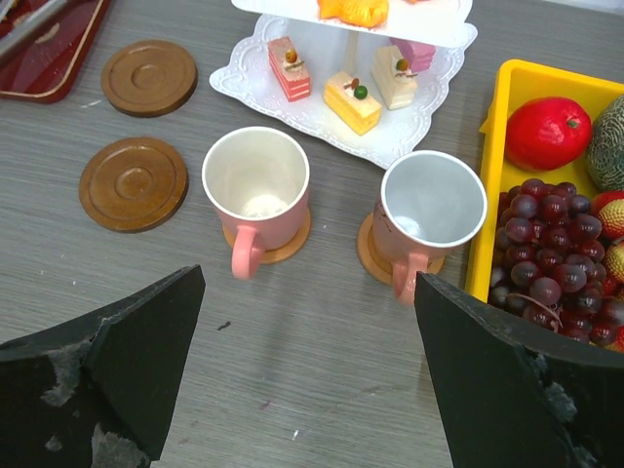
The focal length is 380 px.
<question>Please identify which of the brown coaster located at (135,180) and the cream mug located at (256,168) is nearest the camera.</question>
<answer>The nearer one is the cream mug.</answer>
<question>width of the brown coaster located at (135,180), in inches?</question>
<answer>About 4.4in, judging by the image.</answer>
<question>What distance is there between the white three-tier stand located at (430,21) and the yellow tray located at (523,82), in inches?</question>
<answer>6.6in</answer>
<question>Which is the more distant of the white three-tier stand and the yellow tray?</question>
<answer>That would be the yellow tray.</answer>
